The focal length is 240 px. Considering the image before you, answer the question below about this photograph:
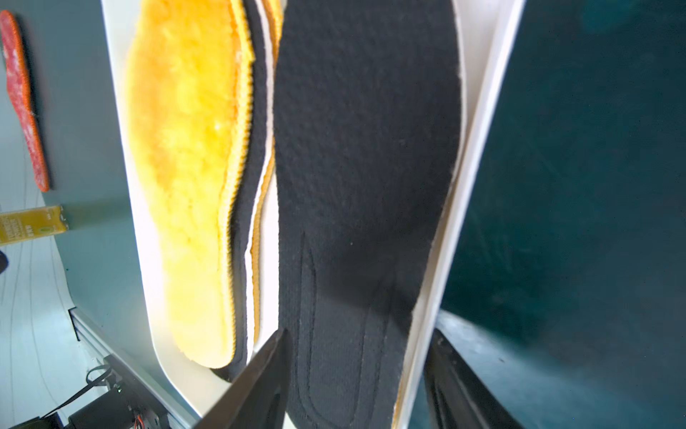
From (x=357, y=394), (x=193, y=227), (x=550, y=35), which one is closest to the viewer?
(x=550, y=35)

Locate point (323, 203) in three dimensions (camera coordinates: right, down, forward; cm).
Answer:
(-0.9, -0.3, 9.5)

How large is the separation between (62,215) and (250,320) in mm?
480

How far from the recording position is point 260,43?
0.100 m

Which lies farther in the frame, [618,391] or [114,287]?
[114,287]

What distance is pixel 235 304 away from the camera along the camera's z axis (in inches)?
6.12

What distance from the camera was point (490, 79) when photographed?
0.081 m

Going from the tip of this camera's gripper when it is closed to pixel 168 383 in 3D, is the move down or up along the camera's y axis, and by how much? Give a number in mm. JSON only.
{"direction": "down", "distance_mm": 152}

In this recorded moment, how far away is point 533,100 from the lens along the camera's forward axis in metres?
0.081

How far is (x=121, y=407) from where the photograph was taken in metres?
0.346

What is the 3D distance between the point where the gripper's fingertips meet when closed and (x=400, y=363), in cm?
2.5

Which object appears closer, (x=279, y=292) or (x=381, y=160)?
(x=381, y=160)

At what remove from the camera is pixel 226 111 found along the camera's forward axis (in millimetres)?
114

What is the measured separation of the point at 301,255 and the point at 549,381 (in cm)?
11.0

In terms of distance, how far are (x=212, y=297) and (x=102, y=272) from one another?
332mm

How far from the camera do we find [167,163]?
0.137m

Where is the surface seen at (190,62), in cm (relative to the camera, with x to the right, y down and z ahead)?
(-7.4, -6.5, 11.3)

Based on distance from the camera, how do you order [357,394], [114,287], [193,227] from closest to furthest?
[357,394] → [193,227] → [114,287]

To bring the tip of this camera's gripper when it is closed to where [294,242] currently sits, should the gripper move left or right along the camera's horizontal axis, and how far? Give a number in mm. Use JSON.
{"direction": "left", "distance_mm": 24}

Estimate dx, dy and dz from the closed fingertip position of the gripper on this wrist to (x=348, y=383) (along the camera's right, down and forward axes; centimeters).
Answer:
(0.0, 2.3, 1.5)

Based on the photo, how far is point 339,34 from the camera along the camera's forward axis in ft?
0.265

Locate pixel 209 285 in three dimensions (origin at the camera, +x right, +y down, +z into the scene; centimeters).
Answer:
(-9.0, 4.5, 15.7)

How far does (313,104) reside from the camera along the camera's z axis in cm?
8.9

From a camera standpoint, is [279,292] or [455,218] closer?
[455,218]

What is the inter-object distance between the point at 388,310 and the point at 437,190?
4.8cm

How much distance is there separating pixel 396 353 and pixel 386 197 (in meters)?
0.061

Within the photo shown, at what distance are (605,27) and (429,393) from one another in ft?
0.403
